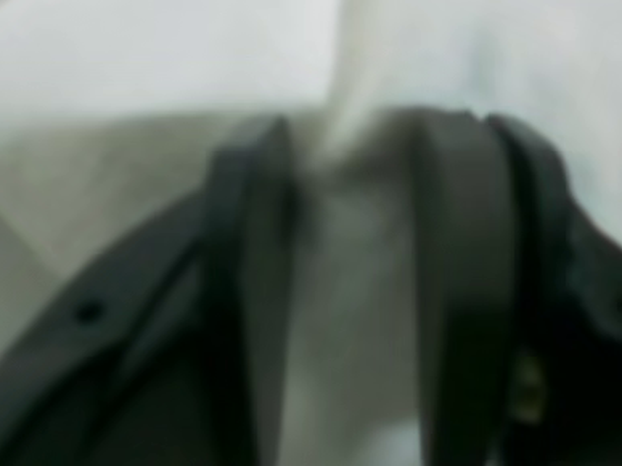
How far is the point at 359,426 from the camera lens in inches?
5.38

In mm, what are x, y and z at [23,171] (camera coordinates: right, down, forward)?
(-41, -9, 129)

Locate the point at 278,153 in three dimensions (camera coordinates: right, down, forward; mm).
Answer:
(-4, -10, 113)

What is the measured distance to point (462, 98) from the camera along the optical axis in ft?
0.408

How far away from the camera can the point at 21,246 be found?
0.132 meters

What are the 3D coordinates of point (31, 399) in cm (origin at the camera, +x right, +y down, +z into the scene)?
(-2.3, 1.4, 7.4)

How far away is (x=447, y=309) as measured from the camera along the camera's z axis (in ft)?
0.284

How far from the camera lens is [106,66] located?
12.4 cm

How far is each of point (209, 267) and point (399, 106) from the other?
45mm

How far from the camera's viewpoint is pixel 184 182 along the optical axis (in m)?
0.125

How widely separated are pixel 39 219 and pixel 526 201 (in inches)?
2.83

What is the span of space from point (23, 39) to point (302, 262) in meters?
0.052

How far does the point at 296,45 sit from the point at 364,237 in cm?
2.9

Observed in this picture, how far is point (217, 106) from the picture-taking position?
0.123 meters

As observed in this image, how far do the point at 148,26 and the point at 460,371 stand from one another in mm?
67

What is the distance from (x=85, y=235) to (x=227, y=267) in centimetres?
4.5

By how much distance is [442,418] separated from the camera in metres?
0.091

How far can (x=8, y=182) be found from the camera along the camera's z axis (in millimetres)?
131
